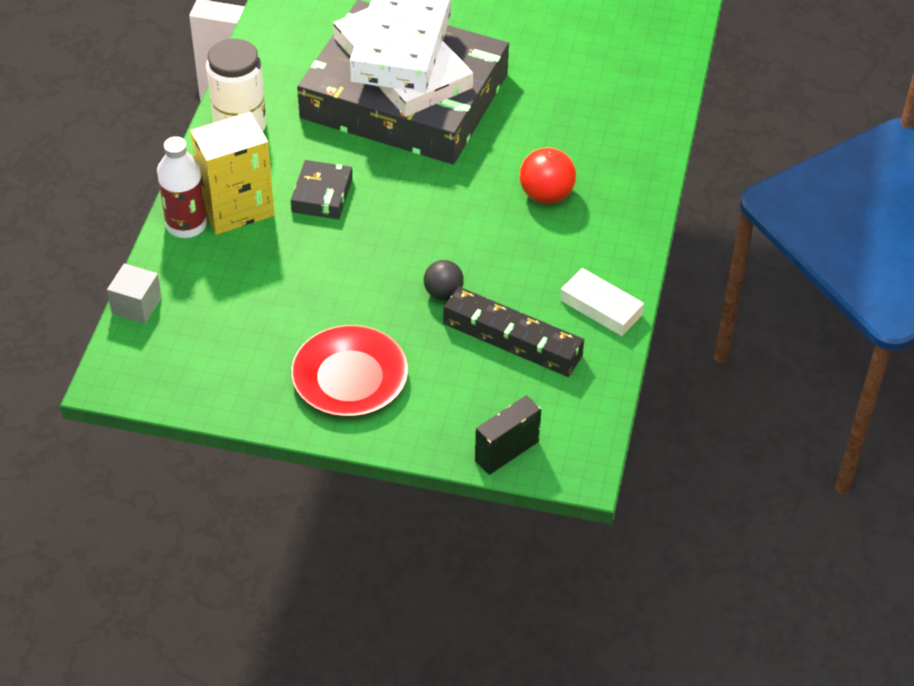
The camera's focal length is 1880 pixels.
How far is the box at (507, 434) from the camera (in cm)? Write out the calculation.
Physical span ≈ 10.3 cm
Edges: (475, 456), (541, 412)
Apparent span = √((541 - 475)² + (456 - 412)²) = 79 px
Depth = focal length · physical span / apparent span = 1880 · 10.3 / 79 = 245.1 cm
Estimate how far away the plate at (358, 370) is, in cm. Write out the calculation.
Physical span ≈ 15.6 cm
Edges: (292, 370), (407, 370)
Apparent span = 407 - 292 = 115 px
Depth = focal length · physical span / apparent span = 1880 · 15.6 / 115 = 255.0 cm
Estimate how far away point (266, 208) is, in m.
2.724
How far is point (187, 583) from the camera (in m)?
3.441
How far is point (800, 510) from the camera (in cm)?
356.1
